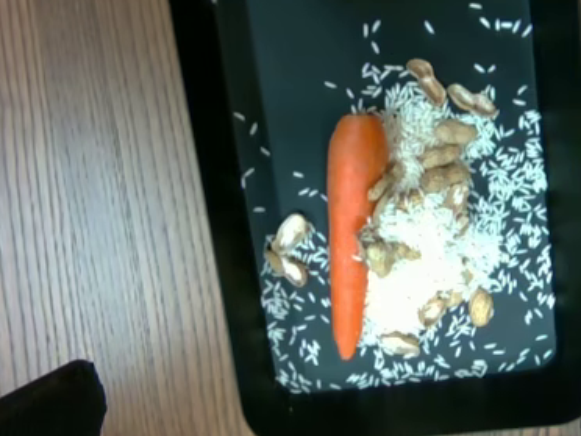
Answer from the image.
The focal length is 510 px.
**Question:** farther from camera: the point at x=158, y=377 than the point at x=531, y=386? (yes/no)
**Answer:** yes

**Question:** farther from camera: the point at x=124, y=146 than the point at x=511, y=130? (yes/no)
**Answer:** yes

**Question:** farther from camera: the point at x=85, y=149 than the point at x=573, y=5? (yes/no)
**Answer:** yes

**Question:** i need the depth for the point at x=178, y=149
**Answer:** 29.6 cm

